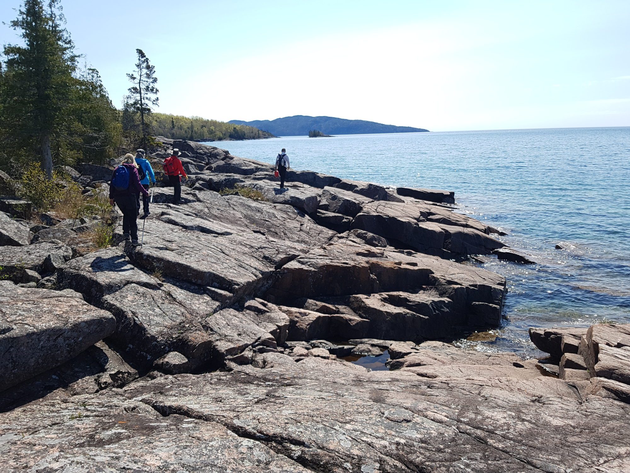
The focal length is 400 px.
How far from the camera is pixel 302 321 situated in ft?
41.3

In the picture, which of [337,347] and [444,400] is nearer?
[444,400]

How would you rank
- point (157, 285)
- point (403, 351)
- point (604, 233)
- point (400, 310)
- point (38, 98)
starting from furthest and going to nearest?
point (604, 233) → point (38, 98) → point (400, 310) → point (403, 351) → point (157, 285)

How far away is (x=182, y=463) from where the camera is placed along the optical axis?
4277 mm

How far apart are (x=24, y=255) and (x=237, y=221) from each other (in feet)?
29.5

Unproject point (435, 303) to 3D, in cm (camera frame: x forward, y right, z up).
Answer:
(1523, 456, -253)

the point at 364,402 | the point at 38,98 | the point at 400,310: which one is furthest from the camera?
the point at 38,98

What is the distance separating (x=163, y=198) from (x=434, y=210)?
62.0ft

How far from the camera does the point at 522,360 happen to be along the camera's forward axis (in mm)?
12266

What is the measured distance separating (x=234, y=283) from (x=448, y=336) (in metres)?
8.37

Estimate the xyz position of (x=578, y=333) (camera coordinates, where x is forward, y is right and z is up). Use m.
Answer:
(12.28, 8.04, -2.94)

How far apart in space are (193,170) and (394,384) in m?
26.6

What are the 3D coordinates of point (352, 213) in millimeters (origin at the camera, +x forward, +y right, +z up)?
(23891, 2195, 1373)

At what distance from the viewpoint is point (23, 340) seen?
6520 mm

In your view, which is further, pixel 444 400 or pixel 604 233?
pixel 604 233

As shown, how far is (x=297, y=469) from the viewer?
14.6 feet

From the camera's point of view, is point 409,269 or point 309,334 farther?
point 409,269

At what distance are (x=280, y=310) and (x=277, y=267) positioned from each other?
2077 mm

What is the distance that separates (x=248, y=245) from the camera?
48.6ft

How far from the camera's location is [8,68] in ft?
69.7

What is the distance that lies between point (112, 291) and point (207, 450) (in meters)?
5.80

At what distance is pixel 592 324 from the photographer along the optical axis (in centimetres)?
1592

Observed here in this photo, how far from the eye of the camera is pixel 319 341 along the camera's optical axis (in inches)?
498
